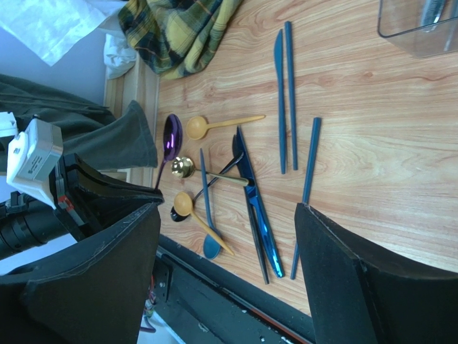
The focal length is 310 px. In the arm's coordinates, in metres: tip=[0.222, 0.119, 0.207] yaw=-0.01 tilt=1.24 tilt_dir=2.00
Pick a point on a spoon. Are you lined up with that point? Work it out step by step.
Spoon: at (198, 127)
Going straight down, the gripper lands at: (401, 209)
Offset right in the picture ≈ -0.309 m
Offset up in the picture ≈ 0.147 m
Picture right, in the arm's axes = (cos(yaw), sin(yaw)) = (cos(-0.01), sin(-0.01)) = (1.000, -0.010)
Picture up, in the arm's axes = (-sin(yaw), cos(yaw)) = (0.010, 1.000)
Move = offset right × picture right + offset up × picture up = -0.309 × (1.000, -0.010) + 0.147 × (0.010, 1.000) = (-0.308, 0.150) m
New position = tip + move = (0.222, 0.119) + (-0.308, 0.150) = (-0.086, 0.269) m
Length of the move = √((-0.308)² + 0.150²) = 0.343 m
Lined up (within 0.02 m)? 0.343 ≥ 0.02, so no
